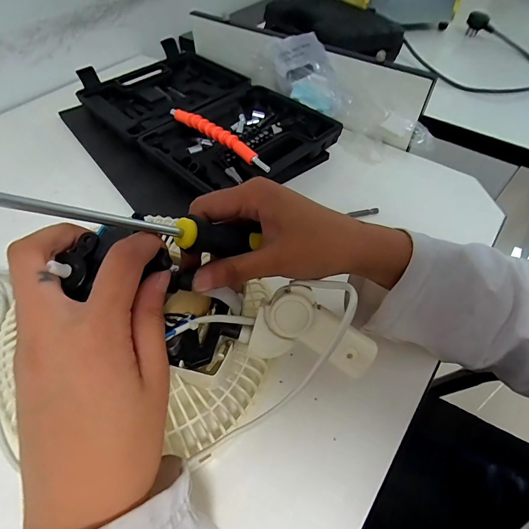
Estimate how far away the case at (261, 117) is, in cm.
45.8
